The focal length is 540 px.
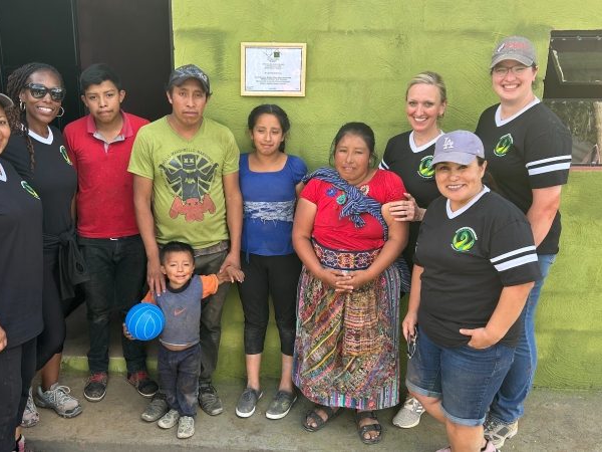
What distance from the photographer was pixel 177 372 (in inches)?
128

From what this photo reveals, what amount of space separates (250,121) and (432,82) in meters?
1.05

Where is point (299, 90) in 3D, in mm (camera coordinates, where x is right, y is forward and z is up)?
(-12, 3407, 850)

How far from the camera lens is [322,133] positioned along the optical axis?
349 centimetres

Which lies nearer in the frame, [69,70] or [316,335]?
[316,335]

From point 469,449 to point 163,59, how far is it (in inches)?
180

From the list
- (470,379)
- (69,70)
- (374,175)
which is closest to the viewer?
(470,379)

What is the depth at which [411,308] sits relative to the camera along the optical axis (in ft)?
9.53

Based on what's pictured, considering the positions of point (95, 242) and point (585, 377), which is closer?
point (95, 242)

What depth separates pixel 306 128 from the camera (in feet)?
11.4

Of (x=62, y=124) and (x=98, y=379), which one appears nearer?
(x=98, y=379)

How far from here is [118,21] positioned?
5408mm

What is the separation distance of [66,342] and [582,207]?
3687mm

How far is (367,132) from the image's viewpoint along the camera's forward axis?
2.96m

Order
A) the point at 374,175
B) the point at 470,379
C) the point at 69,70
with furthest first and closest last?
the point at 69,70, the point at 374,175, the point at 470,379

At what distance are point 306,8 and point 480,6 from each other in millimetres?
1035

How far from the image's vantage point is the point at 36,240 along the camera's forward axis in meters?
2.51

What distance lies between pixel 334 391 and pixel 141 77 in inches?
154

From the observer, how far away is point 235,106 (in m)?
3.44

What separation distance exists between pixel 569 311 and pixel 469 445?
4.77 feet

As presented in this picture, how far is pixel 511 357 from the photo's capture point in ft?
8.44

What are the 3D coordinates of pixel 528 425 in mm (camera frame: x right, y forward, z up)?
(1418, 3476, -1247)

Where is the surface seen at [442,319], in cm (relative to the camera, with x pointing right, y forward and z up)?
(66, 257, -44)
